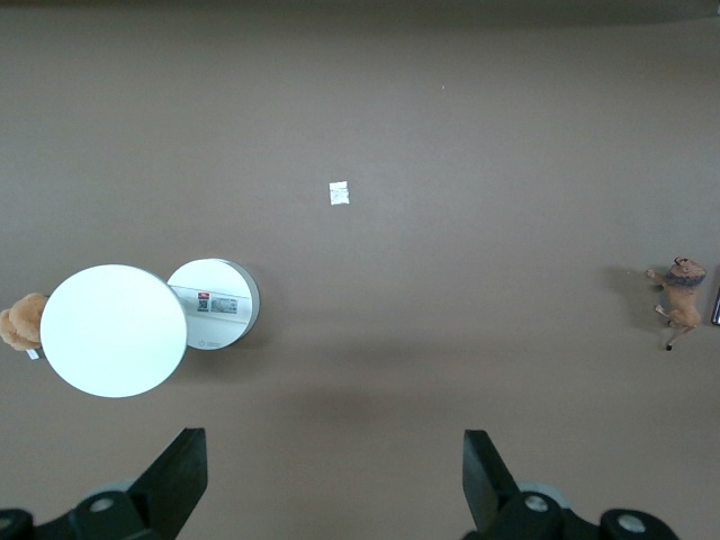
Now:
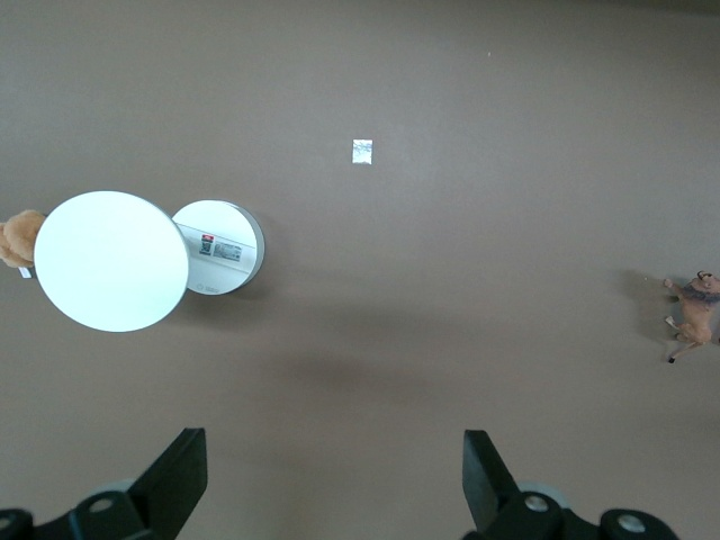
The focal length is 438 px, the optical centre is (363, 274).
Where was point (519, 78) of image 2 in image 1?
[474, 104]
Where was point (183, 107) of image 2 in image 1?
[167, 177]
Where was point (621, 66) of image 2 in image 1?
[566, 81]
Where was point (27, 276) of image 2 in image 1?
[35, 357]
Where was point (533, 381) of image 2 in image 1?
[539, 389]
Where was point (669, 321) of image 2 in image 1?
[659, 309]
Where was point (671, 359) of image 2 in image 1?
[668, 346]
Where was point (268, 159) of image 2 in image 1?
[251, 213]
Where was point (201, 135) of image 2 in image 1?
[187, 200]
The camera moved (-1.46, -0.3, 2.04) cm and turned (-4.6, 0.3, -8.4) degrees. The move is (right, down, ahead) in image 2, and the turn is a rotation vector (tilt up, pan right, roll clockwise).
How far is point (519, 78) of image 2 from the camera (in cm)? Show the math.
Match in image 1: (474, 104)
Lens distortion: small
Without the rotation = (474, 104) rotated by (4.6, -0.3, 8.4) degrees = (502, 81)
Parallax in x = 502 - 519 = -17 px
Pixels from centre = 502 - 363 = 139 px
Depth = (focal length * move right - pixels from centre * move ahead) / parallax = (438 * (-1.46) - 139 * 2.04) / (-17) = (-639.48 - 283.56) / (-17) = -923.04 / (-17) = 54.3 cm
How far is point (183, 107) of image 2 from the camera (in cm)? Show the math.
Match in image 1: (167, 177)
Lens distortion: small
Without the rotation = (167, 177) rotated by (4.6, -0.3, 8.4) degrees = (179, 110)
Parallax in x = 179 - 183 = -4 px, too small to triangulate
Depth by eye ~ 54.8 cm
